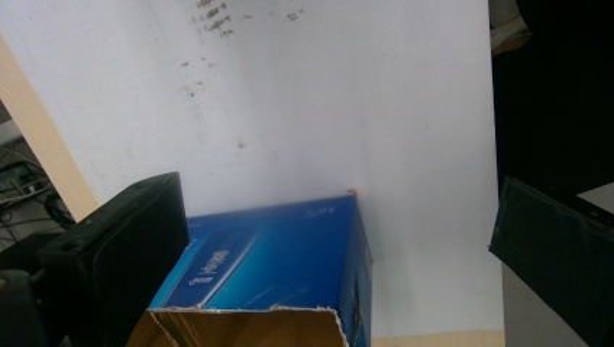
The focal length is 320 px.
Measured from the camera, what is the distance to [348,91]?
0.31m

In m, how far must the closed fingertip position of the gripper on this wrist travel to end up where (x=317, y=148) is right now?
0.23

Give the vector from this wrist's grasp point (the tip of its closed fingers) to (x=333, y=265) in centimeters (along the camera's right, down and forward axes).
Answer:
(1.6, 7.7, 14.2)

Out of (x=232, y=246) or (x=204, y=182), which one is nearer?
(x=232, y=246)

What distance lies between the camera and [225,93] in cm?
33.6

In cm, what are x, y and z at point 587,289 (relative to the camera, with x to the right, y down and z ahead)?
(5.9, 2.4, 6.6)

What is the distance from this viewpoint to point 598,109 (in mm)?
335

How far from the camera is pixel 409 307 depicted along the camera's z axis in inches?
16.00

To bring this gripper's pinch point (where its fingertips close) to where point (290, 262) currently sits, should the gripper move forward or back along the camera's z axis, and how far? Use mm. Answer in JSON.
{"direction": "forward", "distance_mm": 159}

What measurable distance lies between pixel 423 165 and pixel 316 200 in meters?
0.12

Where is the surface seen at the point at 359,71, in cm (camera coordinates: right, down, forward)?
(5.0, -9.8, 30.0)

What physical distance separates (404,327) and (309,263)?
0.25 meters

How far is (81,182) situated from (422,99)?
46.3 centimetres

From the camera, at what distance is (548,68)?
358mm

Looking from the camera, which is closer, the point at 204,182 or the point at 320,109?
the point at 320,109

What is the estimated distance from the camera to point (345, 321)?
0.22 meters

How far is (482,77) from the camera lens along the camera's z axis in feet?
0.92

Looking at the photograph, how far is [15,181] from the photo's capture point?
132.3cm

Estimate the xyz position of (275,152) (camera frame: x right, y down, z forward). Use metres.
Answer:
(-0.035, -0.024, 0.353)

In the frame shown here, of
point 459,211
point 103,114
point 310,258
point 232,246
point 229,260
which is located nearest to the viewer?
point 310,258

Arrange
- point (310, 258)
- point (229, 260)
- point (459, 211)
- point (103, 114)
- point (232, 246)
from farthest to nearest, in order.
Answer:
point (103, 114) > point (459, 211) > point (232, 246) > point (229, 260) > point (310, 258)

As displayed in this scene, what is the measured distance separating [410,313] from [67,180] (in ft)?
1.69

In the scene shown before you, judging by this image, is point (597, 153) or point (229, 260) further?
point (597, 153)

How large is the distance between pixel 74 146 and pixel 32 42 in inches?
4.98

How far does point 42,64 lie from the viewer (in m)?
0.37

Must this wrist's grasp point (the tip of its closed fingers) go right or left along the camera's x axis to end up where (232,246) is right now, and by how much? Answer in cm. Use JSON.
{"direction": "left", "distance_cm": 8.0}

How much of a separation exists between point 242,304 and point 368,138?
197 mm
